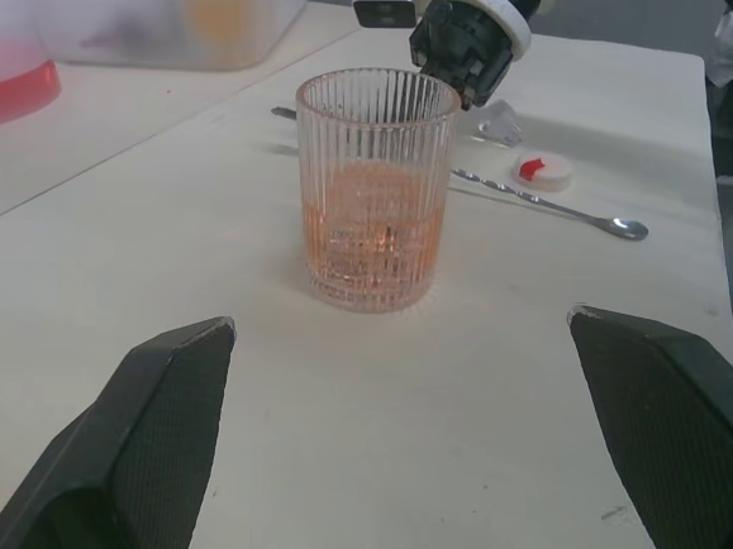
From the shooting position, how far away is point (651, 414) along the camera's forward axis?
7.5 centimetres

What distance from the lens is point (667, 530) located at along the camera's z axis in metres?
0.071

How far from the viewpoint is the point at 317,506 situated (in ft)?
0.553

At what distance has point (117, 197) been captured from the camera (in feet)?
1.078

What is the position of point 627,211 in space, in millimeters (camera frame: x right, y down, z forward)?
(169, -41, 323)

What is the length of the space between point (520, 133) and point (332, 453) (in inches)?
12.38

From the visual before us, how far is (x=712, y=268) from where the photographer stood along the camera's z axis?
27.8cm

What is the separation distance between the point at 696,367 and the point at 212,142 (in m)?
0.386

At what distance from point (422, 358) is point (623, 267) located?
0.136m

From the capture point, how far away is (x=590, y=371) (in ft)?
0.313

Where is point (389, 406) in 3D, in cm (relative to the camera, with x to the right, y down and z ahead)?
(0.9, 5.4, 20.2)

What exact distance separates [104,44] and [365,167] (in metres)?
0.412

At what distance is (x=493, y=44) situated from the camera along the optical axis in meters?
0.319

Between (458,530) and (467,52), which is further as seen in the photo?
(467,52)

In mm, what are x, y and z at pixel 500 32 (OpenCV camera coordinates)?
(85, -153, 315)

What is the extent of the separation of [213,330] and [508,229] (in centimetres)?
24.6

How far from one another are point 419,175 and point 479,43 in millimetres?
141

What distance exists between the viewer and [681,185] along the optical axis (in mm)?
353

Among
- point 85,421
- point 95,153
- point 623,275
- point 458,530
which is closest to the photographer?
point 85,421

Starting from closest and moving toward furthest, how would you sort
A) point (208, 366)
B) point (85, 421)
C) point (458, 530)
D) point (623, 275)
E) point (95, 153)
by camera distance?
1. point (85, 421)
2. point (208, 366)
3. point (458, 530)
4. point (623, 275)
5. point (95, 153)

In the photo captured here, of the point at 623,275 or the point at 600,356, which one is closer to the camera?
the point at 600,356

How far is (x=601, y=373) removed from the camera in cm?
9.1
